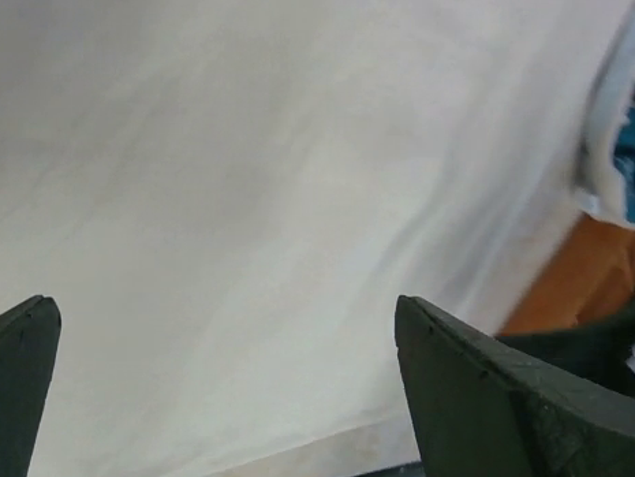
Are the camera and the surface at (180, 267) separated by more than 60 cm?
No
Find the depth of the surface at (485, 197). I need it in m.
0.461 m
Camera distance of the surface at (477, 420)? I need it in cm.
10.5 cm
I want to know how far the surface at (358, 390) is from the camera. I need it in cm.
47.4 cm
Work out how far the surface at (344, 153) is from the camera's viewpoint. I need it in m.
0.309 m
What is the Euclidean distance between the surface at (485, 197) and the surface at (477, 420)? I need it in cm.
37.3 cm
